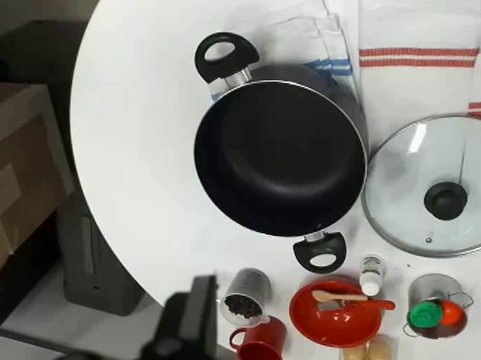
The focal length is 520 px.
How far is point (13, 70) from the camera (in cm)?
152.2
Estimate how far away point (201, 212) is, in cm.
95.3
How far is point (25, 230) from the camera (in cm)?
120.6
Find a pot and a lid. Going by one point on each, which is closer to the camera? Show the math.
Pot: pixel (282, 154), depth ~ 83.2 cm
Lid: pixel (448, 193), depth ~ 74.5 cm
Depths: 74.5 < 83.2
Closer: lid
